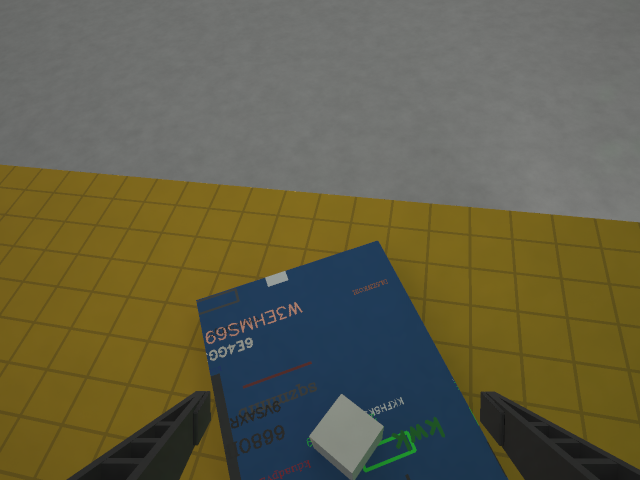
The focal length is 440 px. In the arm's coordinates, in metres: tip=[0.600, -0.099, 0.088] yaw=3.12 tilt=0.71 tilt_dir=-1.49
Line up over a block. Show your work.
Block: at (347, 437)
Where the gripper would land if lowered vertically: (351, 459)
Offset right in the image ≈ -0.002 m
Offset up in the image ≈ 0.010 m
Image right, in the arm's axes = (cos(yaw), sin(yaw)) = (cos(3.12), sin(3.12)) = (-1.000, 0.022)
Image up, in the arm's axes = (-sin(yaw), cos(yaw)) = (-0.022, -1.000)
Move = offset right × image right + offset up × image up = -0.002 × (-1.000, 0.022) + 0.010 × (-0.022, -1.000) = (0.002, -0.010) m
New position = tip + move = (0.600, -0.099) + (0.002, -0.010) = (0.602, -0.109) m
Length of the move = √(0.002² + (-0.010)²) = 0.010 m
Lined up already (within 0.02 m)? 0.010 < 0.02, so yes
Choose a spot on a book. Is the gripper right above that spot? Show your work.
Book: at (325, 354)
Where the gripper would land if lowered vertically: (351, 459)
Offset right in the image ≈ -0.015 m
Offset up in the image ≈ 0.067 m
Image right, in the arm's axes = (cos(yaw), sin(yaw)) = (cos(3.12), sin(3.12)) = (-1.000, 0.022)
Image up, in the arm's axes = (-sin(yaw), cos(yaw)) = (-0.022, -1.000)
Move = offset right × image right + offset up × image up = -0.015 × (-1.000, 0.022) + 0.067 × (-0.022, -1.000) = (0.014, -0.067) m
New position = tip + move = (0.600, -0.099) + (0.014, -0.067) = (0.614, -0.166) m
Length of the move = √(0.014² + (-0.067)²) = 0.068 m
Lined up (within 0.02 m)? 0.068 ≥ 0.02, so no
